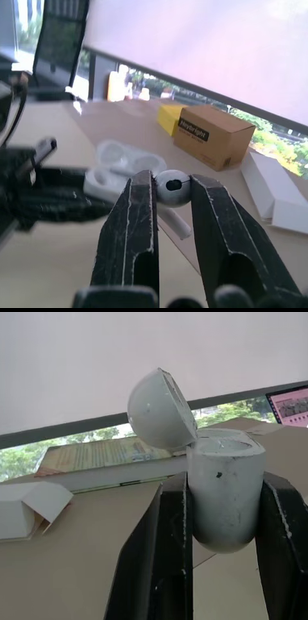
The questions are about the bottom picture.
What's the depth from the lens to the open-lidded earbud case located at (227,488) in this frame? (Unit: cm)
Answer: About 7.5 cm
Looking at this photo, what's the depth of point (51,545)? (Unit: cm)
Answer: About 34.0 cm
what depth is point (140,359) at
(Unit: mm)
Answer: About 815 mm
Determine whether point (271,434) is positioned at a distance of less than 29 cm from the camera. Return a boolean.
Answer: False
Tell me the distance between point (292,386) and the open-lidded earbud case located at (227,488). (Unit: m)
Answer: About 1.186 m
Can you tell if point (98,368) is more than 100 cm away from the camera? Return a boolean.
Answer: False
